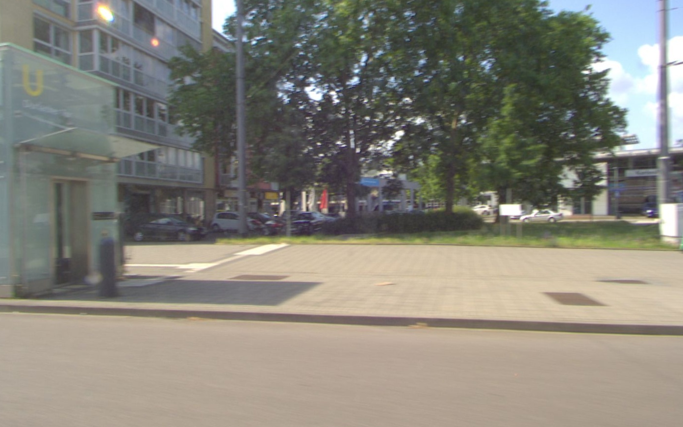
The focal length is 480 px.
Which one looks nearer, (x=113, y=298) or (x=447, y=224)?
(x=113, y=298)

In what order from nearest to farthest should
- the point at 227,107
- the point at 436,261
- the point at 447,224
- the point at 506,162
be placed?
the point at 436,261, the point at 506,162, the point at 227,107, the point at 447,224

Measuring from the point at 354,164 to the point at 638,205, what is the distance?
43148mm

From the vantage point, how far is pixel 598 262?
13339mm

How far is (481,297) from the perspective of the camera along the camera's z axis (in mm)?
8189

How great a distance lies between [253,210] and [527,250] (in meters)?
38.1

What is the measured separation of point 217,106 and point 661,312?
72.3 feet

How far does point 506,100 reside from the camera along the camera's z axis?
18870 mm

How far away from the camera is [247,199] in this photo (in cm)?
4962

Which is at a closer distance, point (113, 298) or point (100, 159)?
point (113, 298)

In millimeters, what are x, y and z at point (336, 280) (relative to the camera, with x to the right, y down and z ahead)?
(-108, 1417, 10520)

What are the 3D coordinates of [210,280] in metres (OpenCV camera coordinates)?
(-2.95, 1.43, 10.78)

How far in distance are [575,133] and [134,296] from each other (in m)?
32.3

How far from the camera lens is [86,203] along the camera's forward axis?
1073 cm

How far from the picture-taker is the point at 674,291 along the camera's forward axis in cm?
895

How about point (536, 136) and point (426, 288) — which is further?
point (536, 136)

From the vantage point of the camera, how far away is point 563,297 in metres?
8.25

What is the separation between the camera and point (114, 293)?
28.5 ft

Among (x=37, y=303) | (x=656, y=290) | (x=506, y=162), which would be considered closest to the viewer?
(x=37, y=303)

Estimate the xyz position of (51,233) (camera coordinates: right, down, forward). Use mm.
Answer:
(-6932, 455, 11397)

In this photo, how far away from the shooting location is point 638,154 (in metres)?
55.2

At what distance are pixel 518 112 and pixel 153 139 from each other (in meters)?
23.8

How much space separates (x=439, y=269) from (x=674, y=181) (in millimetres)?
31952
